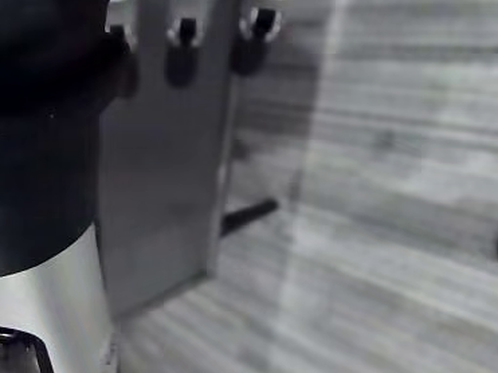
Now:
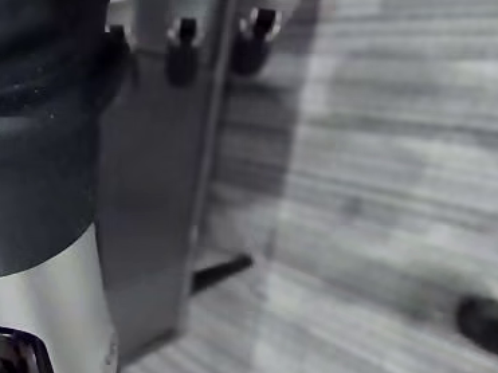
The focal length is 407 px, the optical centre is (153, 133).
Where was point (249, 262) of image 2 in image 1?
[274, 205]
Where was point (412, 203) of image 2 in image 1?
[448, 132]
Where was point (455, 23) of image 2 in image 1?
out of view
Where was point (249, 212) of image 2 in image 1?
[274, 155]
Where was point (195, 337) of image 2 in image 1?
[221, 282]
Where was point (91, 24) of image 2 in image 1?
on the gripper
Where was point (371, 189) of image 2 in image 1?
[403, 122]
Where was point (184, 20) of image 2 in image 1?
on the gripper
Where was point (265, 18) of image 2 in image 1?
on the gripper
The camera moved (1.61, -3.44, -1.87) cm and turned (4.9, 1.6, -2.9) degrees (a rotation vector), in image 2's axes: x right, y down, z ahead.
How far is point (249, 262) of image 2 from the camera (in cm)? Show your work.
In image 1: (274, 205)
Lens distortion: small
With the camera's turn undone = (274, 205) rotated by (-4.9, -1.6, 2.9) degrees = (259, 247)
Disparity in y = 247 − 262 = -15 px
Pixels from centre = 247 − 133 = 114 px
Depth = (focal length × move down − pixels from centre × move ahead) / disparity = (407 × (-3.44) − 114 × (-1.87)) / (-15) = (-1400.08 − (-213.18)) / (-15) = -1186.9 / (-15) = 79.1 cm
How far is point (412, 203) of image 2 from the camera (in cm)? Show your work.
In image 1: (448, 132)
Lens distortion: small
With the camera's turn undone = (448, 132) rotated by (-4.9, -1.6, 2.9) degrees = (431, 181)
Disparity in y = 181 − 203 = -22 px
Pixels from centre = 181 − 133 = 48 px
Depth = (focal length × move down − pixels from centre × move ahead) / disparity = (407 × (-3.44) − 48 × (-1.87)) / (-22) = (-1400.08 − (-89.76)) / (-22) = -1310.32 / (-22) = 59.6 cm
